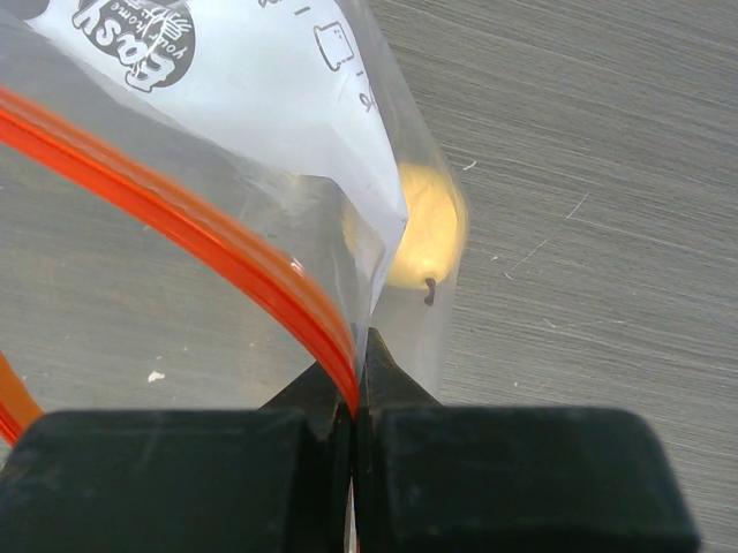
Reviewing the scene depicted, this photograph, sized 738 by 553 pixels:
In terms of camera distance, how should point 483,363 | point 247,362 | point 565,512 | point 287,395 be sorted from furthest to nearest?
point 483,363
point 247,362
point 287,395
point 565,512

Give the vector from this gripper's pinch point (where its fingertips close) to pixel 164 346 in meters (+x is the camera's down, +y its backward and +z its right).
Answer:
(0.026, -0.158, -0.133)

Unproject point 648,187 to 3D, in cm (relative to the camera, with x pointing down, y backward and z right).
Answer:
(-7.6, -36.1, 23.0)

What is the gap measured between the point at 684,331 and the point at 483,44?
0.278m

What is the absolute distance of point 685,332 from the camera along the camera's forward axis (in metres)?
0.359

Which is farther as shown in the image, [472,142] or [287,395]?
[472,142]

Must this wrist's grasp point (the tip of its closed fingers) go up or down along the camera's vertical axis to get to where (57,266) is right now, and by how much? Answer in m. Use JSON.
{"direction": "up", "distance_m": 0.028}

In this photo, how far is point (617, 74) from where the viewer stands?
1.190 ft

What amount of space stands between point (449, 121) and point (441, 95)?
21 mm

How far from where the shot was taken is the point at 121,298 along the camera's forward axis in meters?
0.306

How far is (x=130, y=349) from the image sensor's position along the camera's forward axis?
1.000ft

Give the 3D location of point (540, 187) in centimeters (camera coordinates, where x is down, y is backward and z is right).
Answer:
(-7.3, -34.9, 13.7)

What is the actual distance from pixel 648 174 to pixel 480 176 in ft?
0.469

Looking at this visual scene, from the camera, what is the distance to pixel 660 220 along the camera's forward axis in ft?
1.184

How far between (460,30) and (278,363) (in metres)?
0.287

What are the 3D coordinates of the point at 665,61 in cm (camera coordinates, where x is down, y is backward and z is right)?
(-18.1, -36.9, 25.0)

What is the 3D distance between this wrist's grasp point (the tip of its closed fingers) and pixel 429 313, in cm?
19.0

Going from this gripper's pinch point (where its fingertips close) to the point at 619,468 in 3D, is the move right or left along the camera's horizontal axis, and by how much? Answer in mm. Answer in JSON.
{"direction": "right", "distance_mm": 20}

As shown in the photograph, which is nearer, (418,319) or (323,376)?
(323,376)

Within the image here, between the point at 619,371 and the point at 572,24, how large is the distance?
0.278m

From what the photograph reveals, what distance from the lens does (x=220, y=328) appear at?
0.313 meters

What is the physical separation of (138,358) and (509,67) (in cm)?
34.8

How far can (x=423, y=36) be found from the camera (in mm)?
343

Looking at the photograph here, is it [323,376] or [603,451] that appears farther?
[323,376]

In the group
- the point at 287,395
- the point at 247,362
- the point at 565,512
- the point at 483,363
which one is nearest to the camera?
the point at 565,512

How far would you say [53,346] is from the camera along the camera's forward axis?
29.8 cm

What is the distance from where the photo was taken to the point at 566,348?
13.58 inches
